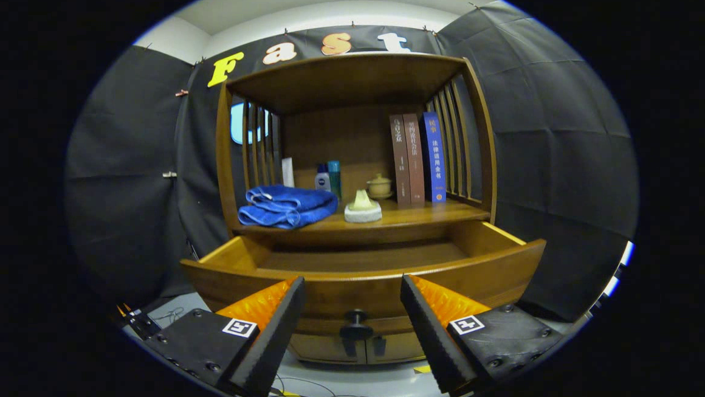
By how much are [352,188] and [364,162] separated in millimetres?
108

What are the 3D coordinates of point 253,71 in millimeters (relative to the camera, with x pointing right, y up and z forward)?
(-655, 960, 922)

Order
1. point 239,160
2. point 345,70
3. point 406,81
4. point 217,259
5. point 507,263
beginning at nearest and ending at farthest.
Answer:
point 507,263, point 217,259, point 345,70, point 406,81, point 239,160

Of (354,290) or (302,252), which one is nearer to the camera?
(354,290)

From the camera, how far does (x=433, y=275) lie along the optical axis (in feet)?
0.590

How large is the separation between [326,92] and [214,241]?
120.9cm

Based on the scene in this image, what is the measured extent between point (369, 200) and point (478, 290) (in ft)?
0.935

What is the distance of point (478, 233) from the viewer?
1.095ft

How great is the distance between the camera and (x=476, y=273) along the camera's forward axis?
17.8cm

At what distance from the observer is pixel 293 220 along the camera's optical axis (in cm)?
33.6

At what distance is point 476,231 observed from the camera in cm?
34.3

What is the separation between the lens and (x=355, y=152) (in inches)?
25.76

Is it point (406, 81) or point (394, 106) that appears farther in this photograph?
point (394, 106)

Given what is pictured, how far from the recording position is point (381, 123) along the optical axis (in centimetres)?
63.4

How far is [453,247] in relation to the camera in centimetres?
43.2

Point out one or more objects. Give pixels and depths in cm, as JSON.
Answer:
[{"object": "wooden drawer", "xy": [361, 279], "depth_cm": 18.4}, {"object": "countertop", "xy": [422, 214], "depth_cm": 38.5}, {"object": "folded blue towel", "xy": [286, 207], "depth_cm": 37.7}, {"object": "lidded tea cup", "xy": [378, 187], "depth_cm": 57.1}]

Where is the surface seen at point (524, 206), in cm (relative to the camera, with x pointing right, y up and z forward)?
(76.5, -3.9, 64.0)

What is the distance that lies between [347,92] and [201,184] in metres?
1.066
